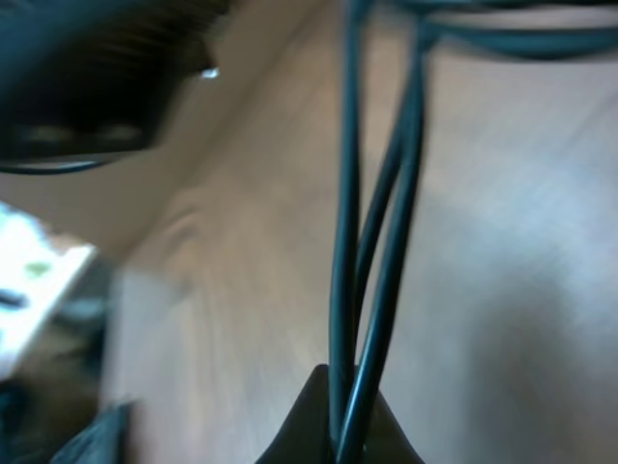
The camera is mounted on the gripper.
Operator: How far into the scene is the spot at 116,45, counting from the camera, in centimetres?
Robot: 10.4 cm.
Operator: How far does the camera sit from the spot at 211,427, in centimetres?
Robot: 33.1 cm.
Operator: From where this photo was taken, how far away is the spot at 561,174, in centimetres?
Robot: 20.8 cm.
Operator: The spot at 92,379 closer than 100 cm to the lens?
Robot: No.
Operator: Does the spot at 134,360 appear deeper in the image than the spot at 246,414?
Robot: Yes.
Operator: i need the depth for the spot at 49,35
Answer in centimetres.
Robot: 8.8 cm.
Operator: Determine the distance from the spot at 134,360 to the spot at 561,174. Answer in centimetres.
Robot: 49.7 cm.
Operator: Can you estimate how far the spot at 211,427 is from the spot at 116,45, in centimetres?
Robot: 30.2 cm.
